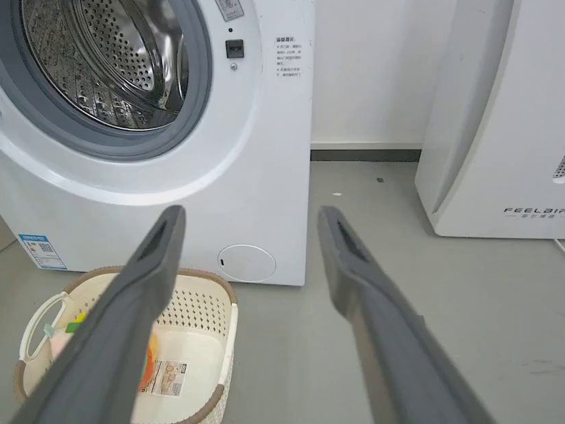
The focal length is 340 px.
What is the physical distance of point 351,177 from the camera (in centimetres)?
100.9

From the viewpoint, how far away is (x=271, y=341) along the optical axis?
2.047 ft

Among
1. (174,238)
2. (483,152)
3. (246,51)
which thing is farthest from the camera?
(483,152)

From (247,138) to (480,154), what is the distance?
44.2 centimetres

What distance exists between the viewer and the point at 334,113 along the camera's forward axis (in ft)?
3.178

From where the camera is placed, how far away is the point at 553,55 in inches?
20.33

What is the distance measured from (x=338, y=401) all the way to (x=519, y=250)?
530 mm

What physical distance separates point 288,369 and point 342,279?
55.5cm

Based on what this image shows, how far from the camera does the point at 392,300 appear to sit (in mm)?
83

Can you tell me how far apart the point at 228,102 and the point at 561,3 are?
0.476 meters

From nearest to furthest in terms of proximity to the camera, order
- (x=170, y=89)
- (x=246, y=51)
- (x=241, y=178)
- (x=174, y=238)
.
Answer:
(x=174, y=238) < (x=246, y=51) < (x=241, y=178) < (x=170, y=89)

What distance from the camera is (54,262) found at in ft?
2.269

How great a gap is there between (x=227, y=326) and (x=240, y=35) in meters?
0.454

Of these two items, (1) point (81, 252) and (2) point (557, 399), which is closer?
(2) point (557, 399)

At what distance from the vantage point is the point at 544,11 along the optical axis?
1.572 ft

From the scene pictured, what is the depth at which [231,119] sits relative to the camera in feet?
1.537

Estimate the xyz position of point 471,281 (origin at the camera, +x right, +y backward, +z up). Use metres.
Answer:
(0.378, -0.724, -0.140)

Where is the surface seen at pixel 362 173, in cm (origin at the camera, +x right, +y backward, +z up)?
(23.3, -102.5, 11.6)

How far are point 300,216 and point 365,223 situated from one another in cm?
34.9

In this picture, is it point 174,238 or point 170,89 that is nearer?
point 174,238

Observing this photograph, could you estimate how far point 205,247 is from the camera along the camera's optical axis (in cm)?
62.1

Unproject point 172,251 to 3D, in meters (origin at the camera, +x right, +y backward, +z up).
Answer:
(-0.030, -0.090, -0.011)

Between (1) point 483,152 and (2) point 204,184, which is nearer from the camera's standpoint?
(2) point 204,184
